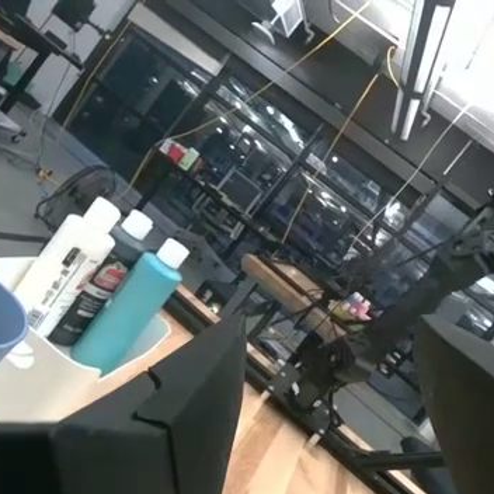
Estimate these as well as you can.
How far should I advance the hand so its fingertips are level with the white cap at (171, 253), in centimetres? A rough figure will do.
36
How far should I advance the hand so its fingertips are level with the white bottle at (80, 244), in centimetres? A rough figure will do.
29
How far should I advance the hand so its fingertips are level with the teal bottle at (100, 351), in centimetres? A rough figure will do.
32
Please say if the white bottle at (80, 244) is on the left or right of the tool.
left
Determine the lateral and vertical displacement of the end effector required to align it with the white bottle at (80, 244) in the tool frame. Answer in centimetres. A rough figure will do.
left: 21, then down: 7
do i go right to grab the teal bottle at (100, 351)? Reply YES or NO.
NO
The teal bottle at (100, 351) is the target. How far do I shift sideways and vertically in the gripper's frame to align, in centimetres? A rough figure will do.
left: 22, then down: 20
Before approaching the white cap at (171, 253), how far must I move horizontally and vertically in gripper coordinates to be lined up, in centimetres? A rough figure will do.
left: 14, then down: 11
